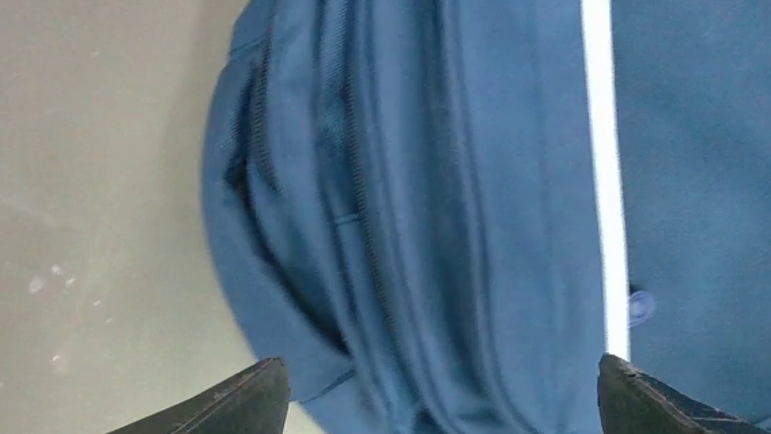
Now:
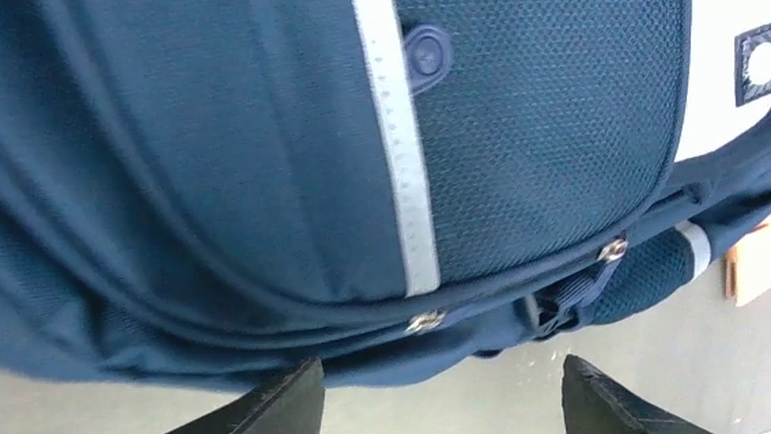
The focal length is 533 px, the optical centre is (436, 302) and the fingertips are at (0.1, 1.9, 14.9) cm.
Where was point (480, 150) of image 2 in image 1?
[666, 363]
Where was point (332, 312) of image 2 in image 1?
out of view
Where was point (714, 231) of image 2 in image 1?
out of view
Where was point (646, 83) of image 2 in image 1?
out of view
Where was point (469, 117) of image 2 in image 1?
[661, 343]
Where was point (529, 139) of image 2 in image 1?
[699, 360]
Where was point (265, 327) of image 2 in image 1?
out of view
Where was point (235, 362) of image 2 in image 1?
out of view
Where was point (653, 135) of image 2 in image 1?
out of view
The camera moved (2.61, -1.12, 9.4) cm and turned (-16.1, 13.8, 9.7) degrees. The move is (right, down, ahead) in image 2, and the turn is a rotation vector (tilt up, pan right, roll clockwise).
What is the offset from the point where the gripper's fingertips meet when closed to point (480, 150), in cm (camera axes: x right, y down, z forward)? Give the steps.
Match in image 1: (666, 363)
Lens distortion: small
Without the rotation = (666, 363) rotated by (16.1, -13.8, -9.7) degrees = (522, 186)
Shift in x = 522 - 480 = 42 px
Pixels from centre = 522 - 436 = 86 px
Depth = (focal length × move right - pixels from centre × move ahead) / shift = (533 × 2.61 - 86 × 9.4) / 42 = (1391.13 - 808.4) / 42 = 582.73 / 42 = 13.9 cm
Right of the camera = (x - centre x) × depth / focal length = (480 - 436) × 13.9 / 533 = 1.1 cm
Down from the camera = (y - centre y) × depth / focal length = (150 - 302) × 13.9 / 533 = -4.0 cm
Offset = (right, down, depth) - fingertips = (1.1, -4.0, 13.9) - (0.1, 1.9, 14.9) = (1.0, -5.9, -1.0) cm
Is that point where the fingertips would close? no
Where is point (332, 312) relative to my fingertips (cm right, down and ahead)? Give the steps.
Match in image 1: out of view, so can't triangulate
Estimated depth ≈ 13.8 cm
Right of the camera = (x - centre x) × depth / focal length = (332 - 436) × 13.8 / 533 = -2.7 cm
Down from the camera = (y - centre y) × depth / focal length = (312 - 302) × 13.8 / 533 = 0.3 cm
Offset = (right, down, depth) - fingertips = (-2.7, 0.3, 13.8) - (0.1, 1.9, 14.9) = (-2.8, -1.6, -1.1) cm
Is that point where the fingertips would close? no
